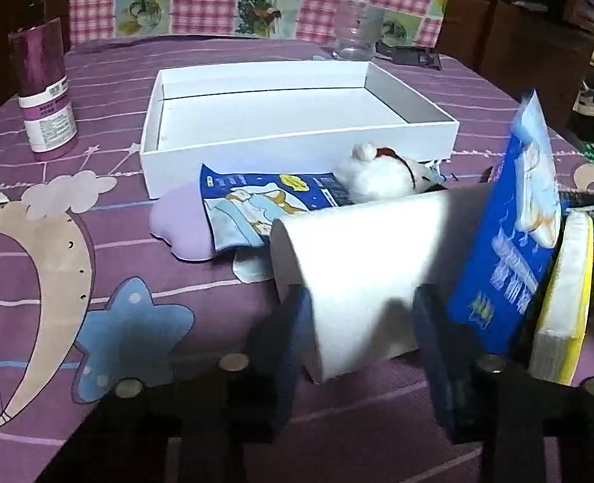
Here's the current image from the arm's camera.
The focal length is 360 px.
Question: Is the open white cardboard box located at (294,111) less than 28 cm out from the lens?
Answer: no

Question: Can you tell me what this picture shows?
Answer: A black gripper reaches toward a white roll on a purple striped cloth, with blue packets, a small white plush toy, a shallow white box and a bottle around it.

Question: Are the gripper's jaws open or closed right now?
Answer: The gripper is open.

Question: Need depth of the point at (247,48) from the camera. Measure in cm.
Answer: roughly 57.3 cm

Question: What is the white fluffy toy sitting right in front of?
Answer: The open white box

